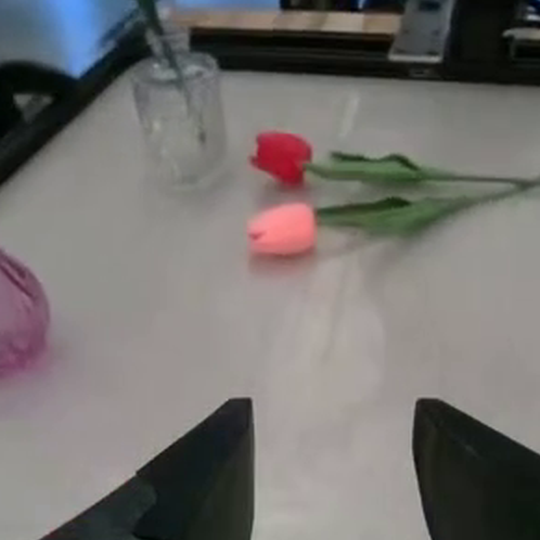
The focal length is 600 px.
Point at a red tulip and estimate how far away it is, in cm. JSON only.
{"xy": [282, 154], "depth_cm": 43.5}
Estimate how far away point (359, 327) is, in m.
0.346
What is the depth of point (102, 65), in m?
0.614
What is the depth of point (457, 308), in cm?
35.3
